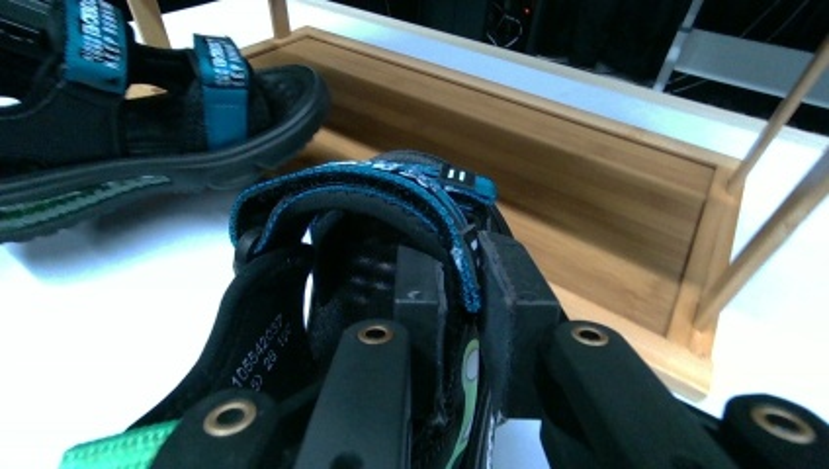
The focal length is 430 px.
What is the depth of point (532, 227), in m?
0.261
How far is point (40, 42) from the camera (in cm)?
18.9
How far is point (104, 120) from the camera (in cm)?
18.3
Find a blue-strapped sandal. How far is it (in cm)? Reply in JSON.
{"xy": [98, 149], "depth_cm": 19.3}
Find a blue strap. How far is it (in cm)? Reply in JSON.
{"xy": [223, 65], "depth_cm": 19.7}
